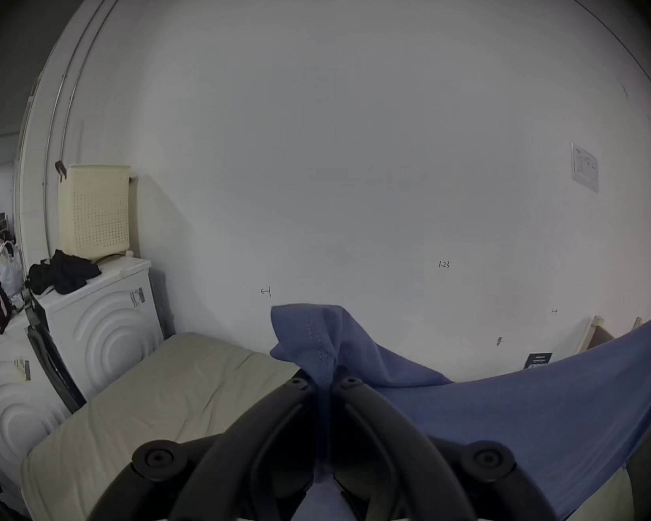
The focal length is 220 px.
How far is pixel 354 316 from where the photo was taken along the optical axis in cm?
80.7

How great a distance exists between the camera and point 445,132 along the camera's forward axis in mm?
597

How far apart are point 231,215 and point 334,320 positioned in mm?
826

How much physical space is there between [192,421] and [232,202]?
2.577ft

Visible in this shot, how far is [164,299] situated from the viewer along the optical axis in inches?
41.00

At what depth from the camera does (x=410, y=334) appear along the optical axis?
77.6 centimetres

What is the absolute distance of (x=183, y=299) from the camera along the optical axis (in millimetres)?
999

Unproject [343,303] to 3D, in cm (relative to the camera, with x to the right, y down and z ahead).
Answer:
(6.6, 15.6, 80.6)

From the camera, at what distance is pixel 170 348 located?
0.778 meters

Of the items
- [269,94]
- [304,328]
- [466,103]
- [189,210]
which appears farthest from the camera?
[189,210]

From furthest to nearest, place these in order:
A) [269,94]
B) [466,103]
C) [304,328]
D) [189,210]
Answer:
[189,210] → [269,94] → [466,103] → [304,328]

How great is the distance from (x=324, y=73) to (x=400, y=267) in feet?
2.446

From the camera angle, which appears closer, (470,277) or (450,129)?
(450,129)

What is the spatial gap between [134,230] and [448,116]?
1604 millimetres

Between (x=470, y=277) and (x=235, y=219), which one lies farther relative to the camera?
(x=235, y=219)

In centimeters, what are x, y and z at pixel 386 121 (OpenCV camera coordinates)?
(19.7, -45.4, 63.2)

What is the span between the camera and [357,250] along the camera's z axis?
753mm

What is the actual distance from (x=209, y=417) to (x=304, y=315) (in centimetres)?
68.5

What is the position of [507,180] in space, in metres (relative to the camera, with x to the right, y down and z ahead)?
(0.622, -0.283, 0.579)

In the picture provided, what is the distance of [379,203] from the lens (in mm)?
702

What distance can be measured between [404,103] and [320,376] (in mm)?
812

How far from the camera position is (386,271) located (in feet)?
2.453
